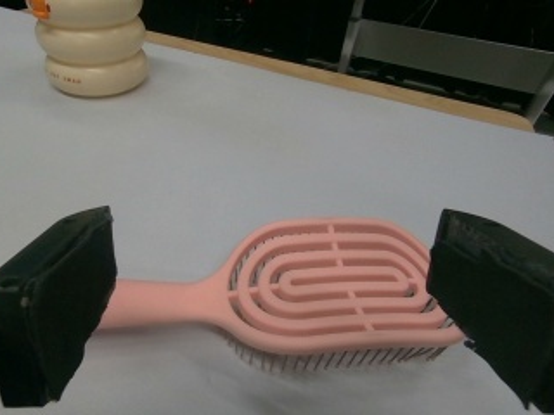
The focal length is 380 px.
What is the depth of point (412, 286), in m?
0.178
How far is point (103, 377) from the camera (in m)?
0.169
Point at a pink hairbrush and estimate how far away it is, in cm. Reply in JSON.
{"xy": [315, 296], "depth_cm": 17.2}
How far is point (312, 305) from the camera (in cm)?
16.8
